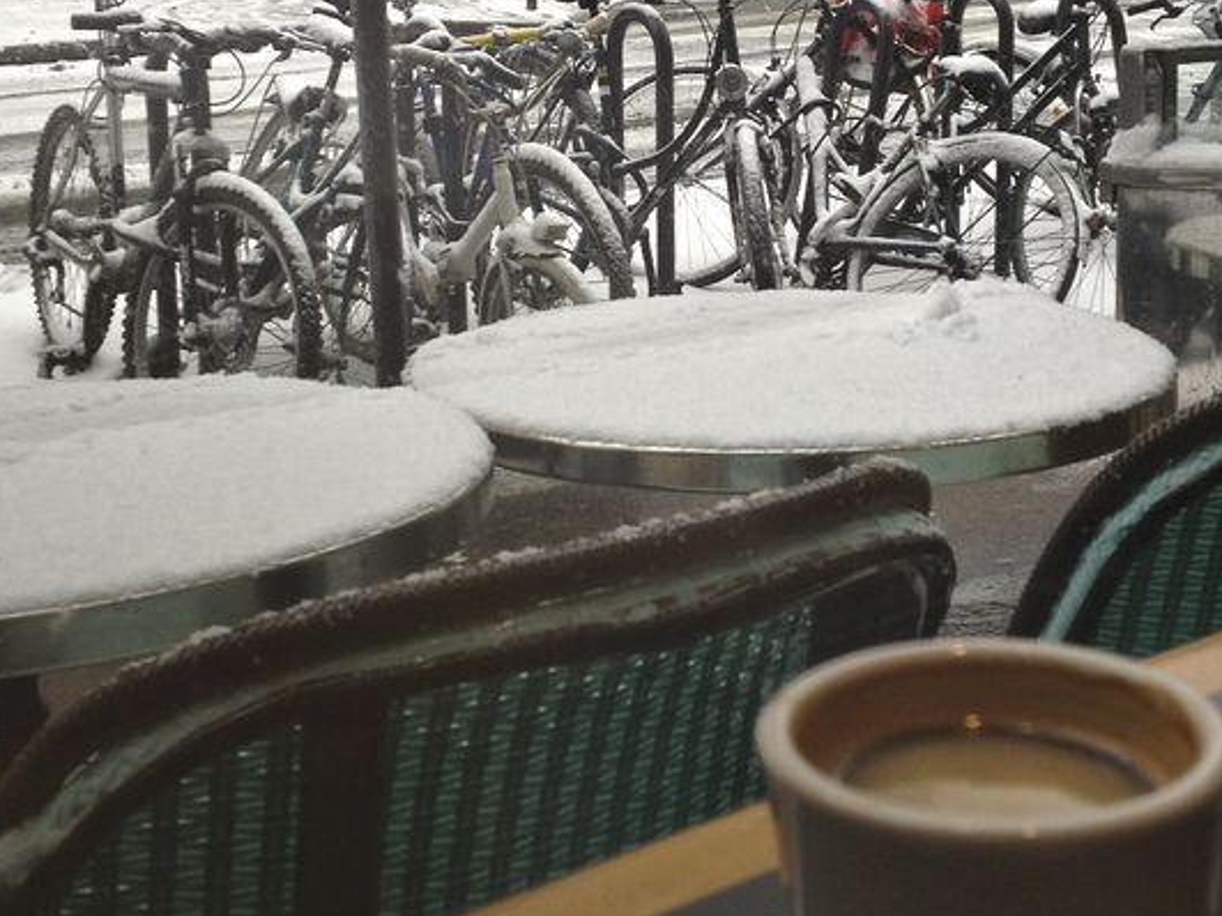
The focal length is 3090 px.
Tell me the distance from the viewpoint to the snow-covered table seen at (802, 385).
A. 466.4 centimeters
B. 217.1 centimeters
B. 217.1 centimeters
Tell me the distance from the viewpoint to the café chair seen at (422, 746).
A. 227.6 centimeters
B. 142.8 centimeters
B. 142.8 centimeters
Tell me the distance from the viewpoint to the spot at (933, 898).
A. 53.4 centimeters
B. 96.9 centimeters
B. 96.9 centimeters
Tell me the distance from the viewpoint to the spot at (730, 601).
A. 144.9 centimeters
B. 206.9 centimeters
A. 144.9 centimeters
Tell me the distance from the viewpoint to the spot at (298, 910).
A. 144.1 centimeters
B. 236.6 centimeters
A. 144.1 centimeters
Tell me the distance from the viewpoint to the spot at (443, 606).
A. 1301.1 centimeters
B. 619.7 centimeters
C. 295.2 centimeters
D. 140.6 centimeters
D. 140.6 centimeters
